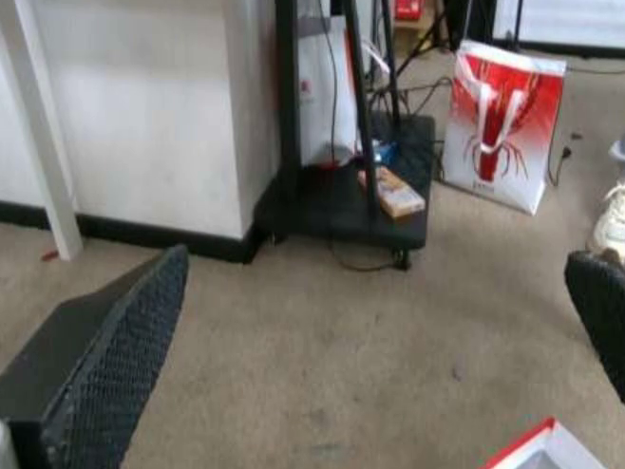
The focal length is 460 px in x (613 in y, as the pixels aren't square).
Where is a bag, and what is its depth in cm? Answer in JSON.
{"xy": [506, 95], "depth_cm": 121.9}
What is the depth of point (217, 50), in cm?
91.8
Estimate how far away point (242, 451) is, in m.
0.735
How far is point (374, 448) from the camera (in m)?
0.740
